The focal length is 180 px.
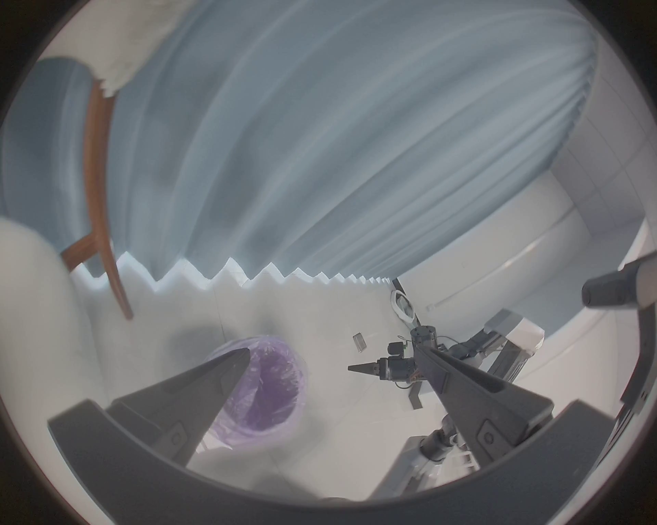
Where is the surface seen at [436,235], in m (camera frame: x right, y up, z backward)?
(0.906, 0.234, -1.343)

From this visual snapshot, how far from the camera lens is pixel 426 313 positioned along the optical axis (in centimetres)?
213.7

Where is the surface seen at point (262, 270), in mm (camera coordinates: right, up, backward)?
(-335, -38, -858)

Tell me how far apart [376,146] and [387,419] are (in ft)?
4.591

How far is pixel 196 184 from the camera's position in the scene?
0.306m

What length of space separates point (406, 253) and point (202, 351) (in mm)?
1494

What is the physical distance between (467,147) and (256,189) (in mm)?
737

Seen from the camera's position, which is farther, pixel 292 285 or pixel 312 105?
pixel 292 285

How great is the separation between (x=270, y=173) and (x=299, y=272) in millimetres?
774

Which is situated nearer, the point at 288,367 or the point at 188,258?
the point at 288,367

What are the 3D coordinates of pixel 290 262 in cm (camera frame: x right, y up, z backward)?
(-19.4, 0.5, -85.5)

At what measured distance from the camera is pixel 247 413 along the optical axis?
0.285m

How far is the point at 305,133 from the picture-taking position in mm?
281

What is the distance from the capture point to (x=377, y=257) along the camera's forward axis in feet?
4.206

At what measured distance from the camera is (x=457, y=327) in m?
1.904

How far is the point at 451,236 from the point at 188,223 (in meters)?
2.109

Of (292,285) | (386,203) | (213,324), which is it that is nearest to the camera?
(213,324)

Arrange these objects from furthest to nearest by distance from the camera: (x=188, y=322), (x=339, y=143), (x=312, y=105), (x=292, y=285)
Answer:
(x=292, y=285)
(x=188, y=322)
(x=339, y=143)
(x=312, y=105)

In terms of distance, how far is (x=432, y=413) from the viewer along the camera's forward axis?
1167mm

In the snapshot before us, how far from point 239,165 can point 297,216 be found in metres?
0.239

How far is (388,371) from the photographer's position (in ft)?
1.072

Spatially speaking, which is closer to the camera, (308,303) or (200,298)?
(200,298)

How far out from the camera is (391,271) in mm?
1880
